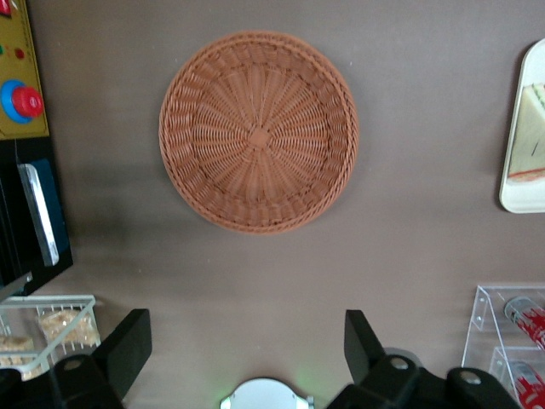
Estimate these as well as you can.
How far does the camera sit from the point at x=184, y=215? Measure in millimeters. Format: JSON

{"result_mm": 580}

I'd like to know the distance between the point at x=333, y=282 and the tray at pixel x=530, y=194. Measure in millimeters. Format: JSON

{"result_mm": 359}

Does the point at x=94, y=394 appear closer to the camera than the point at x=189, y=242 in this picture? Format: JSON

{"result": true}

